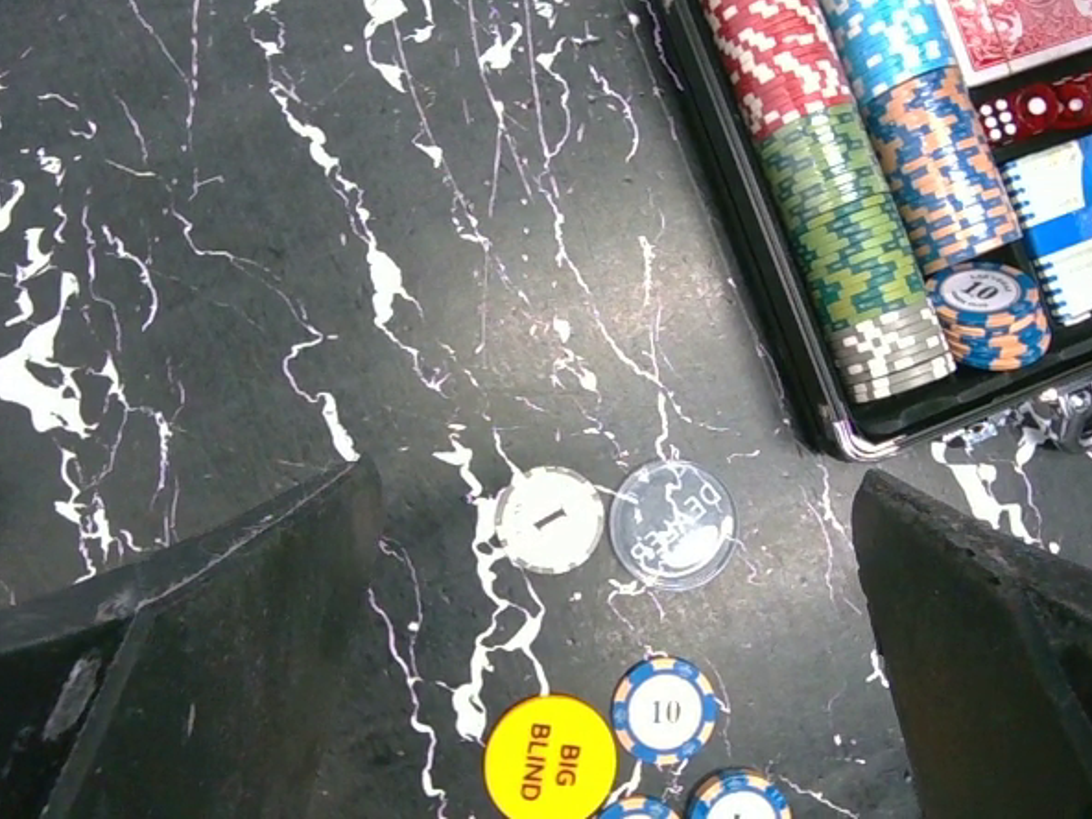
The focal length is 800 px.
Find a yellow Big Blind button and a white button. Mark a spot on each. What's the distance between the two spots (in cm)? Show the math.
Yellow Big Blind button: at (552, 759), depth ~ 29.5 cm
White button: at (552, 522), depth ~ 29.7 cm
Gap in the image plane ~ 8.8 cm
Depth gap = 29.7 - 29.5 = 0.2 cm
Straight-line distance = sqrt(gap in the image plane**2 + depth gap**2) = sqrt(8.8**2 + 0.2**2) = 8.8 cm
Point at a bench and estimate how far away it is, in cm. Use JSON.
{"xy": [135, 213], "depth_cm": 28.8}
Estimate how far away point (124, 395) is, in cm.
28.4
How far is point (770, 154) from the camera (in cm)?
28.4
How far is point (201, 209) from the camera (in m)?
0.291
